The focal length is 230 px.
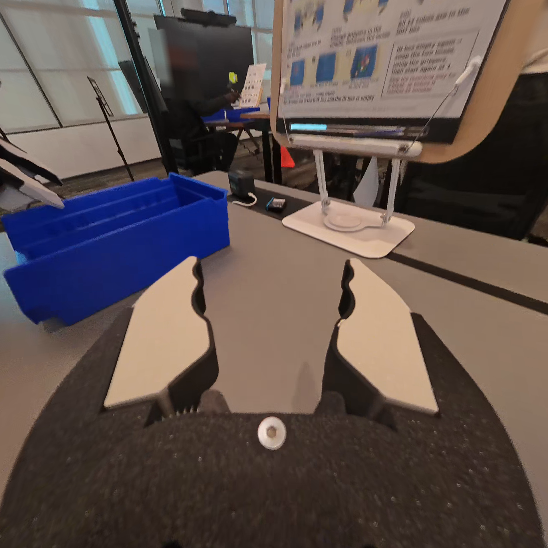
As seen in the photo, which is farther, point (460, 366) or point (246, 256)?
point (246, 256)

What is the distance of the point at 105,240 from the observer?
0.915 feet

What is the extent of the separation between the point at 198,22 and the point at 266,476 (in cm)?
504.1

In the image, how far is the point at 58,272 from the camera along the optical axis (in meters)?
0.259

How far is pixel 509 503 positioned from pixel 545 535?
0.194 m

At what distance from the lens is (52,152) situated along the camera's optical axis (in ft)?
12.039

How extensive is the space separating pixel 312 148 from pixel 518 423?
0.415 m

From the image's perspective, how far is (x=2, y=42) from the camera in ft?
9.966

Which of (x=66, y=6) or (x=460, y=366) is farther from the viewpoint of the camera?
(x=66, y=6)

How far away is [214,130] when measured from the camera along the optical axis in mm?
2638

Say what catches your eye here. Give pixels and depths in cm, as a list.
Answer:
- bare grey table [273,311]: 29.9 cm
- blue box [118,267]: 30.6 cm
- white stand [350,229]: 43.8 cm
- instruction board [385,65]: 28.5 cm

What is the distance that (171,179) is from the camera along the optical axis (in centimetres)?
49.5

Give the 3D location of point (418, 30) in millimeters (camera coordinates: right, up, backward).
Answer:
(160, 270, -255)

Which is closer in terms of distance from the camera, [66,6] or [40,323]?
[40,323]

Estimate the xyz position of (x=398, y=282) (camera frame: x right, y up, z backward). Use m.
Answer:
(0.177, -0.012, -0.326)

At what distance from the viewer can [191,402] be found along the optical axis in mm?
70

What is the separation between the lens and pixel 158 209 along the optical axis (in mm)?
497

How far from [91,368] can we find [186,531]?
49 mm
